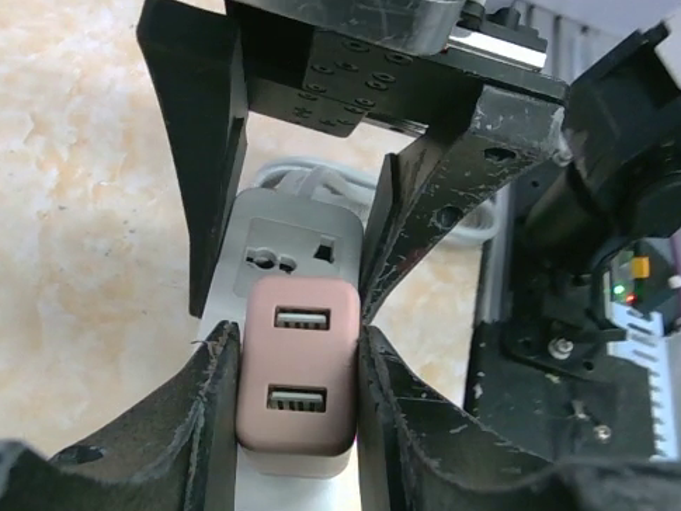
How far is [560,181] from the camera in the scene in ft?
1.282

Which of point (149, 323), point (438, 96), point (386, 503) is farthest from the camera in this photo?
point (149, 323)

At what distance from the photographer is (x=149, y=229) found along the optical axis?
14.04 inches

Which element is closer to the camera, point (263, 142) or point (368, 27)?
point (368, 27)

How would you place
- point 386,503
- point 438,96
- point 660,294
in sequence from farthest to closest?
1. point 660,294
2. point 438,96
3. point 386,503

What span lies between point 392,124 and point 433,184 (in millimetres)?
47

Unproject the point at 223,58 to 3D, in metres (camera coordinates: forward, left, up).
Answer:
(0.136, 0.027, 0.045)

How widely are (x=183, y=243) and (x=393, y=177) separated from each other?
189mm

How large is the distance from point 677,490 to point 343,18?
0.075 metres

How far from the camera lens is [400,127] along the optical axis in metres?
0.207

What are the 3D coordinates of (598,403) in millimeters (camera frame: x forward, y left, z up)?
(373, -154, -89)

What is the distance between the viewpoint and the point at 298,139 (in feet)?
1.420

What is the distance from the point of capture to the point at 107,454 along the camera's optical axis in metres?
0.072

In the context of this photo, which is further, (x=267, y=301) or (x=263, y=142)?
(x=263, y=142)

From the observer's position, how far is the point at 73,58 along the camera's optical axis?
41.5 cm

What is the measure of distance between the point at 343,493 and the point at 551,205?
222mm

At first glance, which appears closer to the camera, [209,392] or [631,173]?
[209,392]

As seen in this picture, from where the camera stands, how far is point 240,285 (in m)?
0.195

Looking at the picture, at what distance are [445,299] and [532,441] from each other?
0.098 meters

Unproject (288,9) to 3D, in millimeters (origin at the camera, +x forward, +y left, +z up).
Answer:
(89, 8, 36)

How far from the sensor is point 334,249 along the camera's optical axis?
0.702 feet

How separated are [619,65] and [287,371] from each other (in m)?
0.287

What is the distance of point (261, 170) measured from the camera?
0.382m
